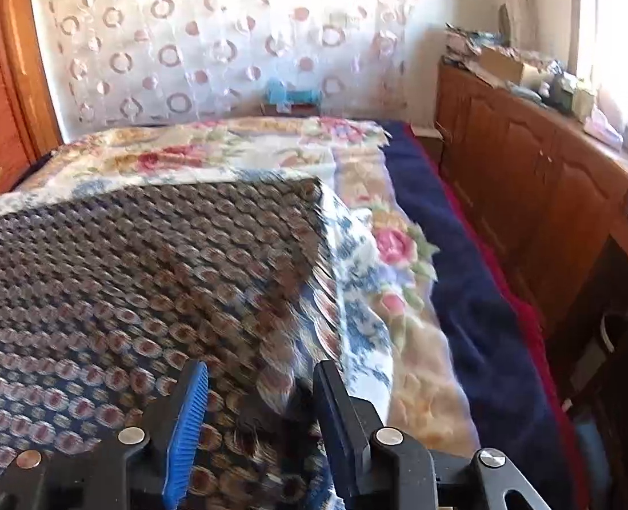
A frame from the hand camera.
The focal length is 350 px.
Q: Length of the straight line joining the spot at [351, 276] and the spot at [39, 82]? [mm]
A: Around 2219mm.
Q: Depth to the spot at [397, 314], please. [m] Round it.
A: That's 0.52m.
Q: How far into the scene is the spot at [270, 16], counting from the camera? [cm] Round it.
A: Roughly 154cm.
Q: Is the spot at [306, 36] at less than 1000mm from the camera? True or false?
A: false
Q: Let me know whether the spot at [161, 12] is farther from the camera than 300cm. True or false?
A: false
